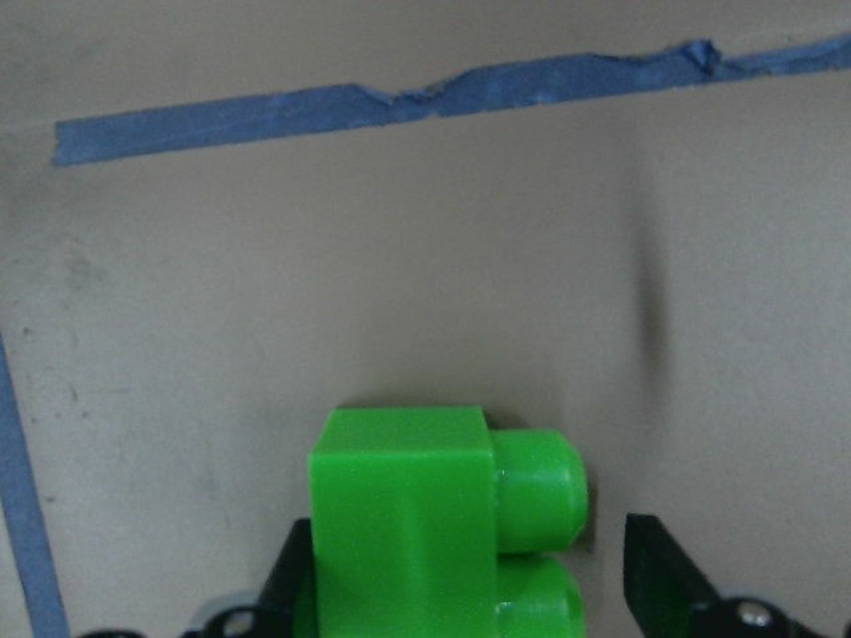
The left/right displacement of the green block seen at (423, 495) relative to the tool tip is 13 mm to the left.
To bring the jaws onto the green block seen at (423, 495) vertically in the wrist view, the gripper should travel 26 mm up.
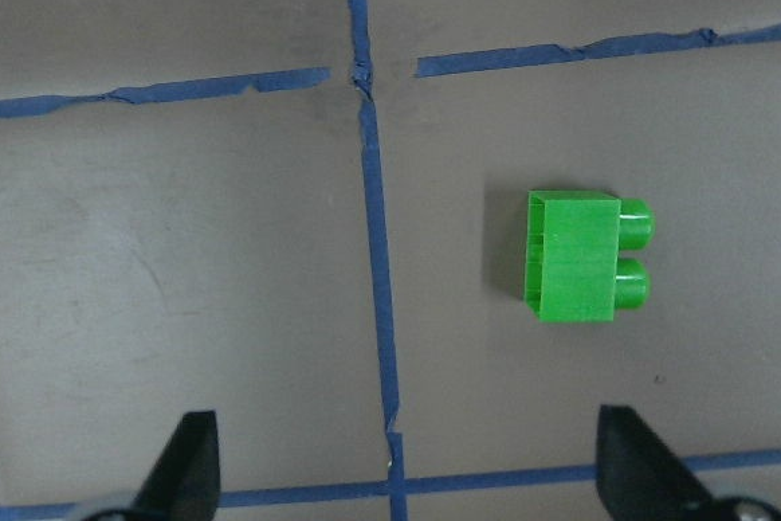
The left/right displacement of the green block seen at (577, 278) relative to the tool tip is 97 mm to the right.
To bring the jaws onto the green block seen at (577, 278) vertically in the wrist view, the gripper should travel 1 mm up.
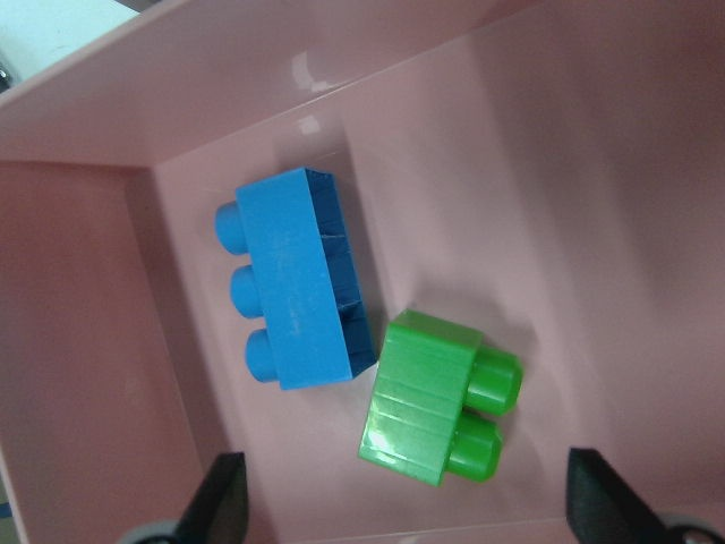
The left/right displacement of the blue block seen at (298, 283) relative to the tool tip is 41 mm to the left.
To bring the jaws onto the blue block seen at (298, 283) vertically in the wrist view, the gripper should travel 44 mm up.
